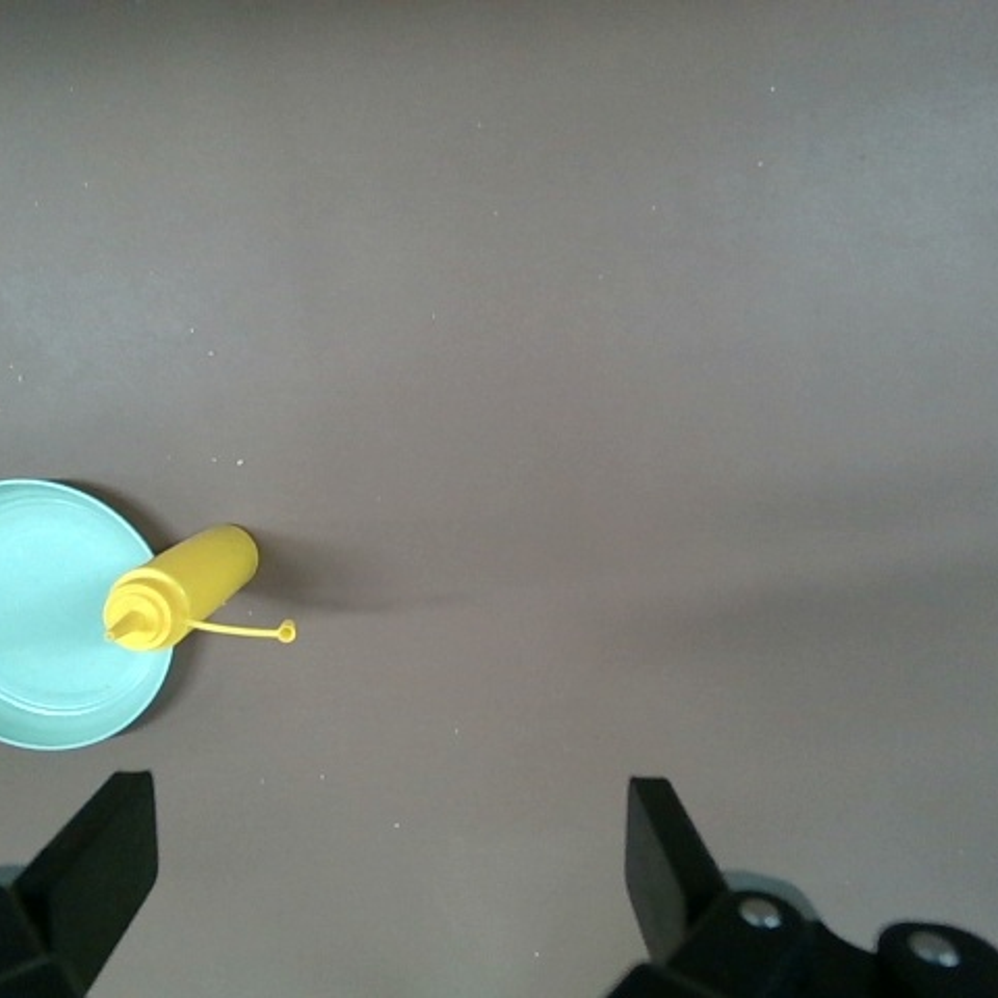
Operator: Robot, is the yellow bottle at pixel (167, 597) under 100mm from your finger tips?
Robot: No
